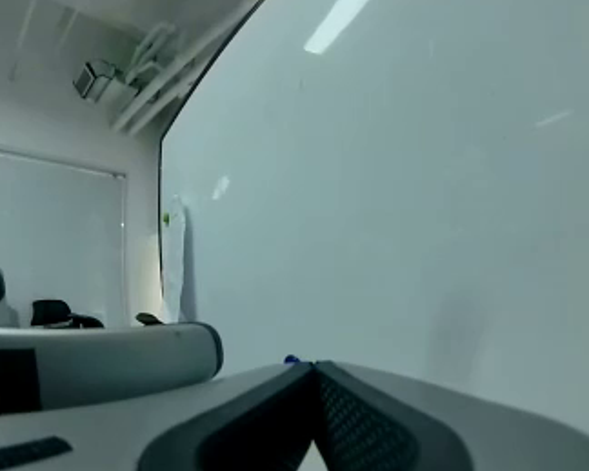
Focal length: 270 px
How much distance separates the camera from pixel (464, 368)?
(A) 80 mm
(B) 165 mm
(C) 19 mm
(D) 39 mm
B
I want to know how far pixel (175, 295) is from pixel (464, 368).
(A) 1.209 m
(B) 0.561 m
B
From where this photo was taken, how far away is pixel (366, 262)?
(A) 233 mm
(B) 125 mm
A
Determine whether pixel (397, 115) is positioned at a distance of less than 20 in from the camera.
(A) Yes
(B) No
A
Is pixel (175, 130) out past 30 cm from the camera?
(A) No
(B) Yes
B
